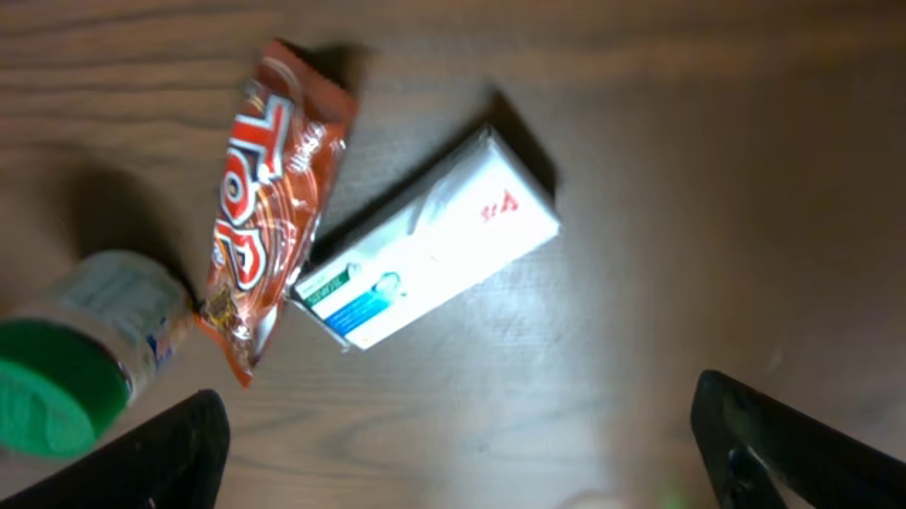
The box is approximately 5.1 centimetres in width.
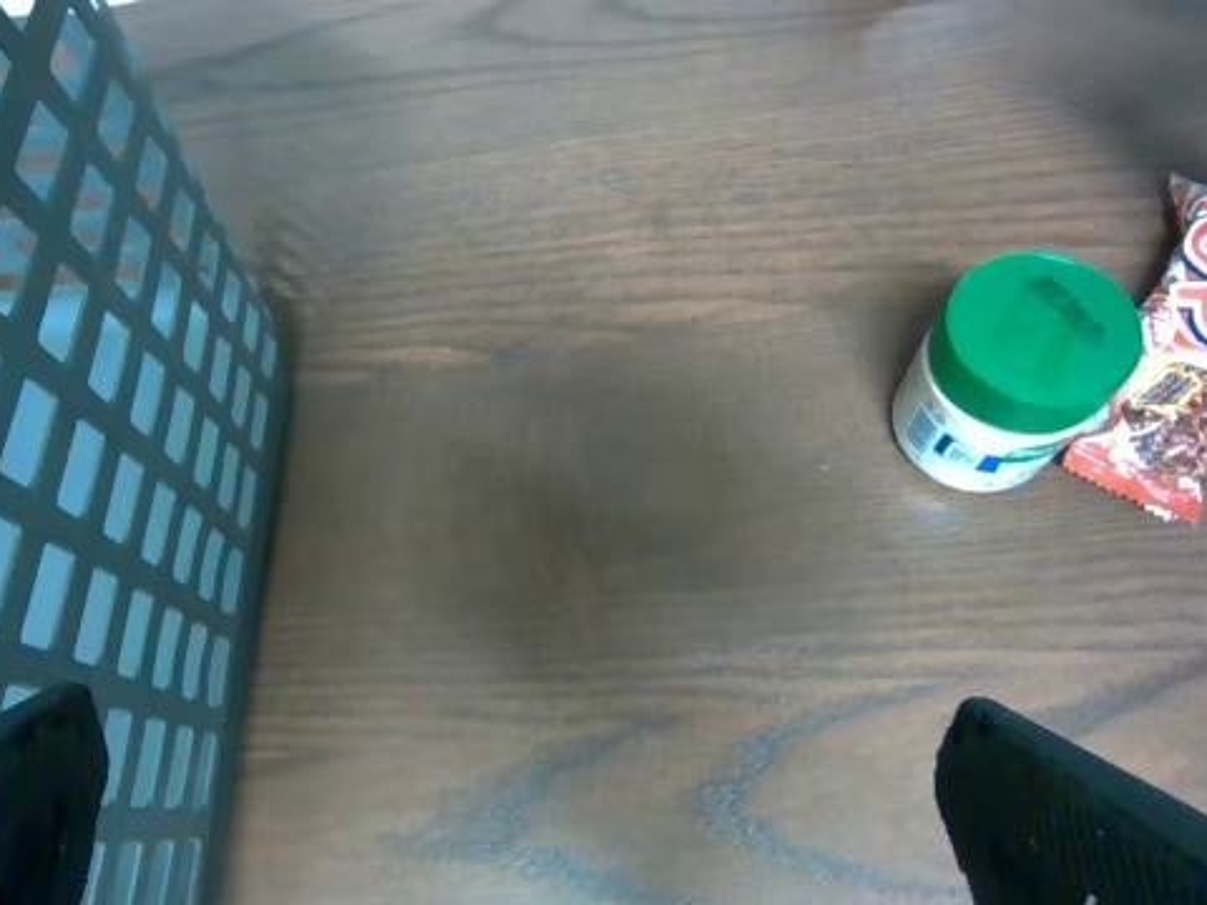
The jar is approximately 6.5 centimetres in width.
